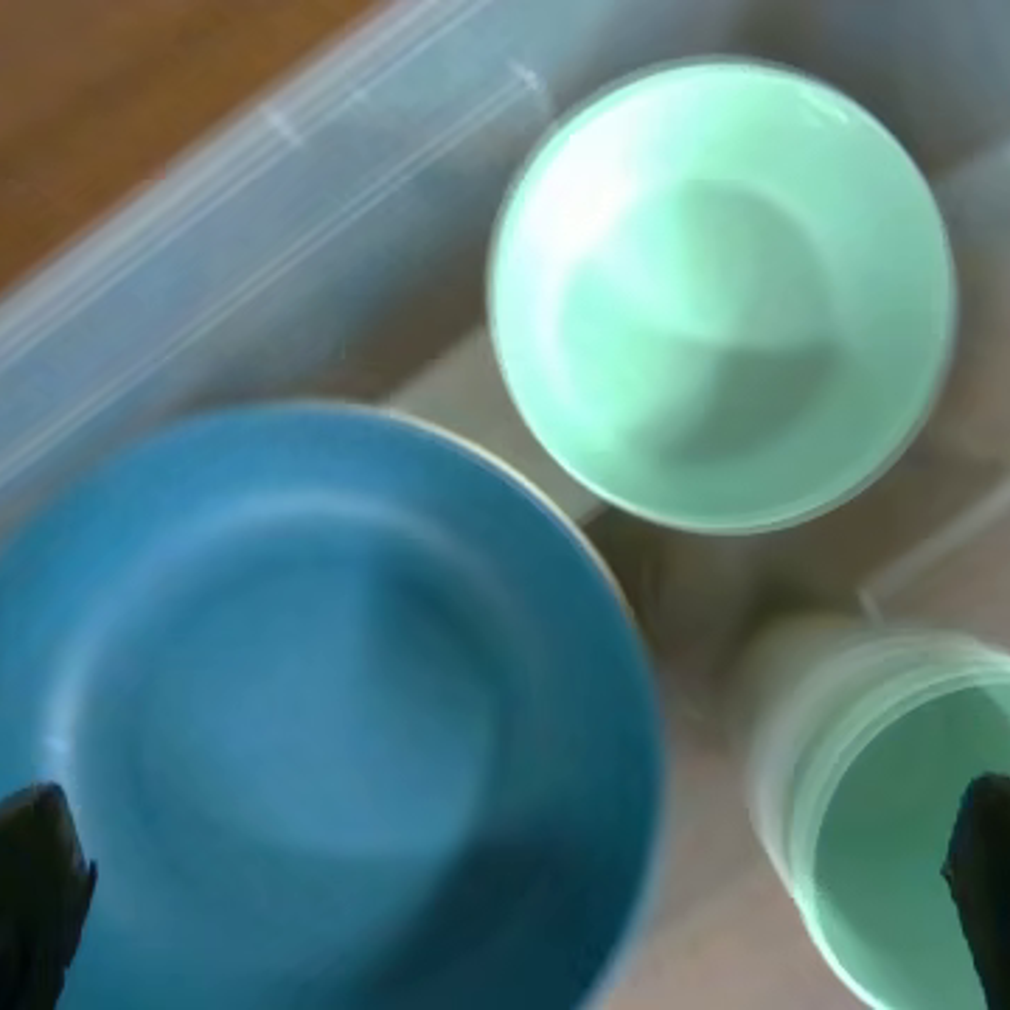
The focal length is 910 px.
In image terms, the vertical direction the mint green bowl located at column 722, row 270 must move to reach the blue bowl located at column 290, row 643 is down.
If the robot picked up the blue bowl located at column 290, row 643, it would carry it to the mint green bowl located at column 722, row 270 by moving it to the right in the frame.
